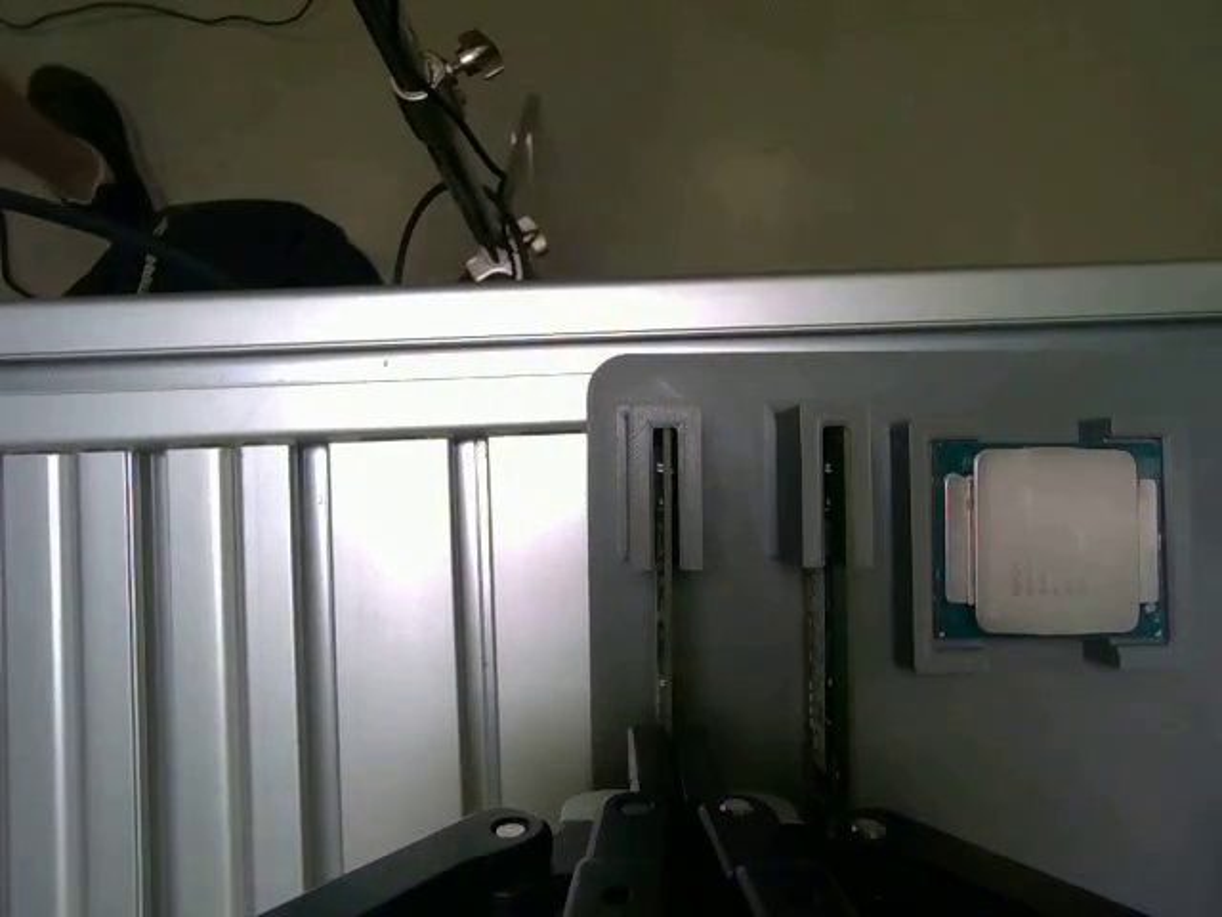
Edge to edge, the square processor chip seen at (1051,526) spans 5.0 centimetres.
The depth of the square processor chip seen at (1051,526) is 16.7 centimetres.
